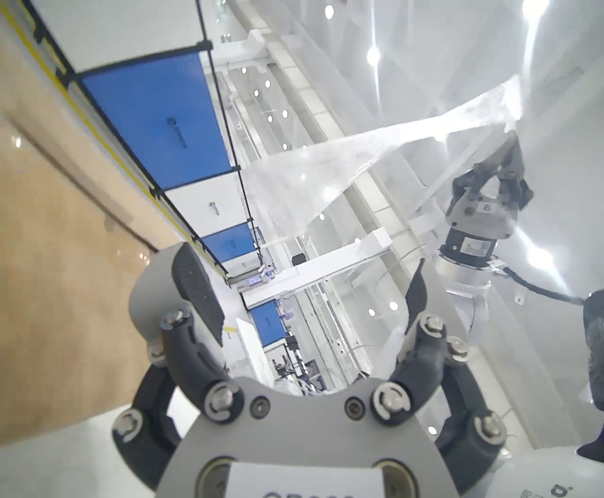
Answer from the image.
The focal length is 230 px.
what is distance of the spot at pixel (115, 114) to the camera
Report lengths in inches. The depth is 73.1 inches.
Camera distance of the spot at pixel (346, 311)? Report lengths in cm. Around 652.7 centimeters.
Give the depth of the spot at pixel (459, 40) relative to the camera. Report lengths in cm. The camera is 299.5 centimeters from the spot at pixel (459, 40).
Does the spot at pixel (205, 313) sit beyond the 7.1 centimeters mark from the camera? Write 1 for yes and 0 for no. 1
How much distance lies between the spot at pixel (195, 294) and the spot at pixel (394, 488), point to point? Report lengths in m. ~0.085 meters
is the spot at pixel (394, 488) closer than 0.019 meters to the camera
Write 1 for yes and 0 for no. 0
